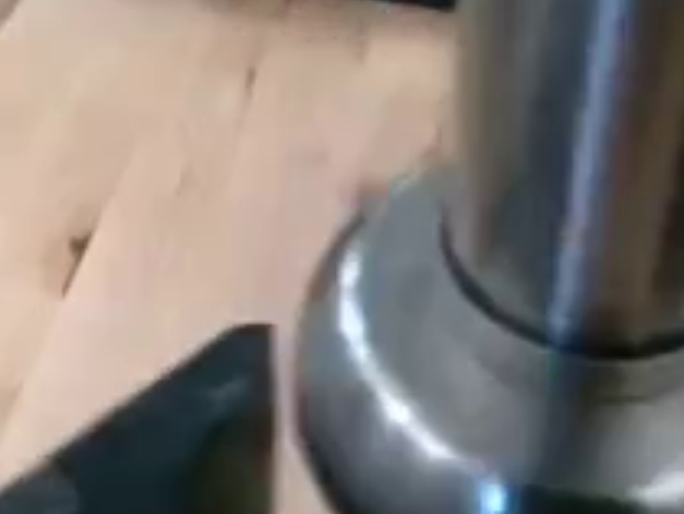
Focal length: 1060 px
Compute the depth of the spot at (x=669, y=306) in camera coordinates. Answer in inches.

2.4 in

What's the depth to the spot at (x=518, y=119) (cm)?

5.6 cm

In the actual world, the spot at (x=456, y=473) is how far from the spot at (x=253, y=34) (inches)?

18.7 in

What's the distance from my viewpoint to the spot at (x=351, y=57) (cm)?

51.3 cm

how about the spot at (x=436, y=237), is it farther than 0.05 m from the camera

Yes

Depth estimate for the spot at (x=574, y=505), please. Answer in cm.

6.4 cm

